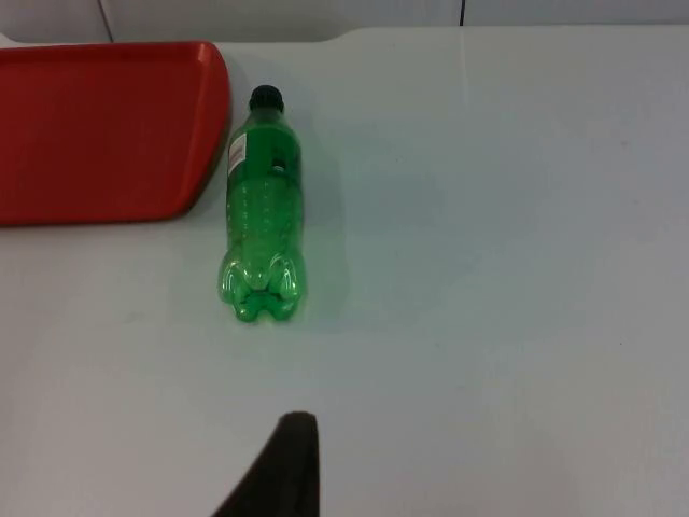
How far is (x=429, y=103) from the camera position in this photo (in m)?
0.640

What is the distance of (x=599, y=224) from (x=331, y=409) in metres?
0.268

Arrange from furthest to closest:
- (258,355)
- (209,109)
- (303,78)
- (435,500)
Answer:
1. (303,78)
2. (209,109)
3. (258,355)
4. (435,500)

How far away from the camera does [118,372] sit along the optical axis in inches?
18.03

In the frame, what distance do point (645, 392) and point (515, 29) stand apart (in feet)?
1.467

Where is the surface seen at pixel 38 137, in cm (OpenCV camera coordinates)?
(-28.5, -13.1, 61.9)

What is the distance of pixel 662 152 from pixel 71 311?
511mm

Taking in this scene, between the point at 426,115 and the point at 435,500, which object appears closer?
the point at 435,500

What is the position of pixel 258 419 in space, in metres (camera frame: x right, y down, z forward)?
(-0.055, 0.093, 0.431)

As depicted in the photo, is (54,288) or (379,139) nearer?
(54,288)

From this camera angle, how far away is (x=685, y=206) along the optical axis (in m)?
0.541

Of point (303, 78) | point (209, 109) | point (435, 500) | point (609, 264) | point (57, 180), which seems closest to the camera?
point (435, 500)

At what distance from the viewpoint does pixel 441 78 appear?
2.187 ft

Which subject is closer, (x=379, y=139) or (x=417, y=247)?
(x=417, y=247)

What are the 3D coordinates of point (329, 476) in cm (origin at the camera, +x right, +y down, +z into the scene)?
(-0.8, 12.3, 40.5)

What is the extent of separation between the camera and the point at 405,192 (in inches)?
22.16

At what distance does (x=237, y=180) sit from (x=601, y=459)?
1.045ft

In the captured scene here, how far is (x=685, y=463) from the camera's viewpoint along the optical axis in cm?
40.3

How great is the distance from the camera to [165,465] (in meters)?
0.413

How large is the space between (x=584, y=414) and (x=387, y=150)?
0.292 m

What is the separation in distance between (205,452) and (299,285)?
0.421 feet

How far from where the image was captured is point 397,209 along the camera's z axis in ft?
1.805

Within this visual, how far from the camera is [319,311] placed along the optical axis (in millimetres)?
485
